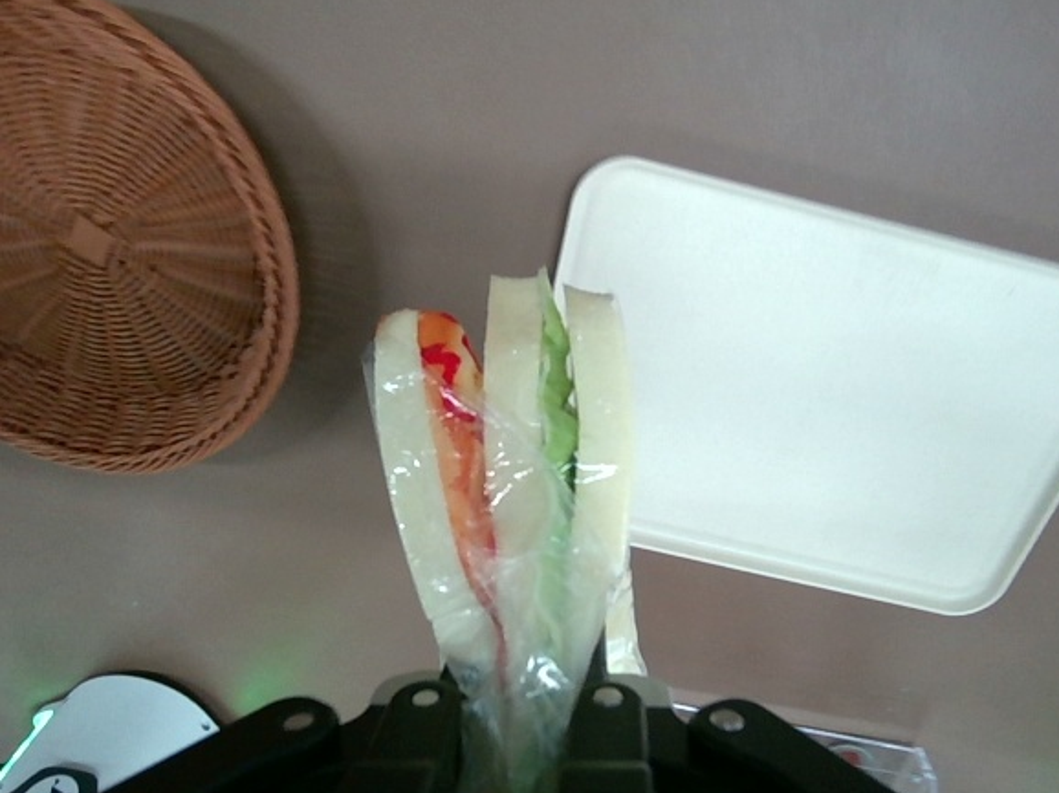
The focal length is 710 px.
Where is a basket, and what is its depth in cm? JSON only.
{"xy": [131, 275], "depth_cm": 45.6}
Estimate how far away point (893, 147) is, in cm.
41.7
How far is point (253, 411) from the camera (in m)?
0.446
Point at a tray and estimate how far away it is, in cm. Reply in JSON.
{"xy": [852, 407], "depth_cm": 48.4}
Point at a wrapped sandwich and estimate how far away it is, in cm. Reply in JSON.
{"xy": [510, 495], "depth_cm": 13.6}
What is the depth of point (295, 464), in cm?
53.0
